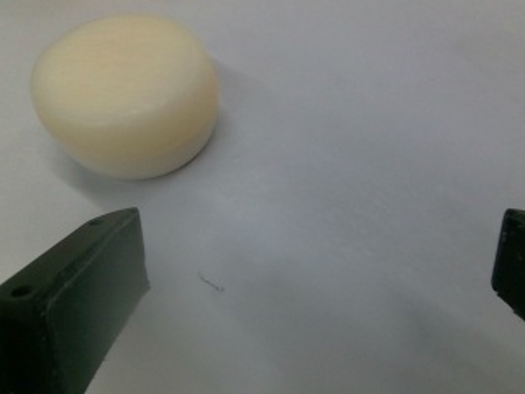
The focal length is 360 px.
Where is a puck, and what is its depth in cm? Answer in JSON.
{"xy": [125, 92], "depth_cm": 12.1}
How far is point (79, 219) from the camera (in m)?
0.137
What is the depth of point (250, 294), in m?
0.125
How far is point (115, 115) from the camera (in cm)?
11.7
